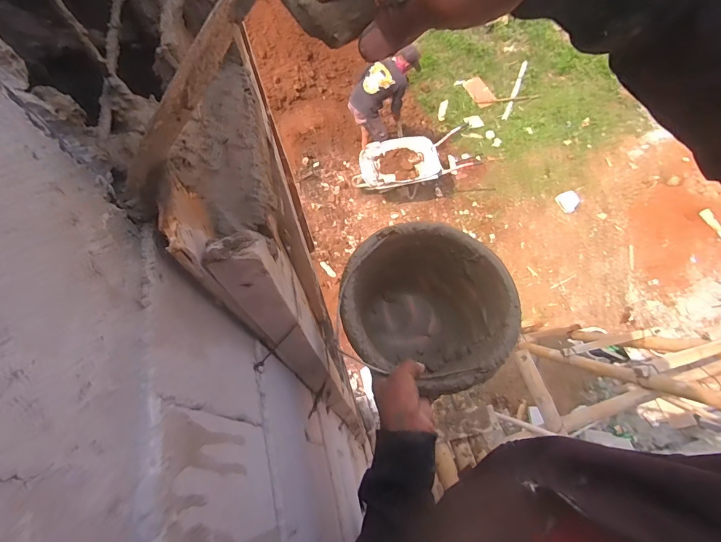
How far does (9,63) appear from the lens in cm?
17.5

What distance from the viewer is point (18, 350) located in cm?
14.0

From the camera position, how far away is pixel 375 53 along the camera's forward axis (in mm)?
223

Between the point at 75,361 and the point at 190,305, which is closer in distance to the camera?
the point at 75,361

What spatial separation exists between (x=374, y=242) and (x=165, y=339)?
38.6 cm

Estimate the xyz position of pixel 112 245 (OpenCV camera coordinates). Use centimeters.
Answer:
(-13.3, -1.4, 21.2)

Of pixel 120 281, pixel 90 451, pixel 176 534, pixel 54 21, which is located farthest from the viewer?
pixel 54 21

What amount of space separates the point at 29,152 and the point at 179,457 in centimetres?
16.3

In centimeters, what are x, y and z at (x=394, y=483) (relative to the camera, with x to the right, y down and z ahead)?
(3.7, 22.8, 42.4)

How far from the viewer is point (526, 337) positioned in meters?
2.66

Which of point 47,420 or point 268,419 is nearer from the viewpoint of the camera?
point 47,420

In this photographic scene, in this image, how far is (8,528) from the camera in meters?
0.12

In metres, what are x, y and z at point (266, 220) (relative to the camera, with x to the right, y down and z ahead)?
(-0.079, -0.042, 0.333)

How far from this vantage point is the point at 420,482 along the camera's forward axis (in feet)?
1.40

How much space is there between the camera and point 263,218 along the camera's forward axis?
32.8 cm

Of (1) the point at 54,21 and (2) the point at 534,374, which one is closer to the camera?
(1) the point at 54,21

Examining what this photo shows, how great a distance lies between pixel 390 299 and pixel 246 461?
1.469ft

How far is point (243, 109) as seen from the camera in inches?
14.62

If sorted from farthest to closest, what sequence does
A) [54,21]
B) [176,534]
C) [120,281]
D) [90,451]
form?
[54,21]
[120,281]
[176,534]
[90,451]

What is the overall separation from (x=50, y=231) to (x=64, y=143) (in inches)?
2.15

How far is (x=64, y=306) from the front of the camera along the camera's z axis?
168 mm

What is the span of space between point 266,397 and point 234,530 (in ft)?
0.50

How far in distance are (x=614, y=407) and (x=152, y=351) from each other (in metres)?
1.76
